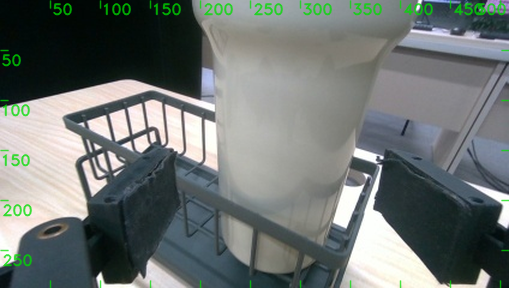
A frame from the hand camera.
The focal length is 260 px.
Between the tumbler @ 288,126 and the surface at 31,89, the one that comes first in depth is the tumbler @ 288,126.
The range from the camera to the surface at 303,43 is 9.2cm.
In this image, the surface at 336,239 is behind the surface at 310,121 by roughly 11.6cm.
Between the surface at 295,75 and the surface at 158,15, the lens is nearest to the surface at 295,75.
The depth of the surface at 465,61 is 119.7cm.
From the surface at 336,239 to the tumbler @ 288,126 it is 15.6cm.
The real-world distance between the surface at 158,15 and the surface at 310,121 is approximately 120.7cm.
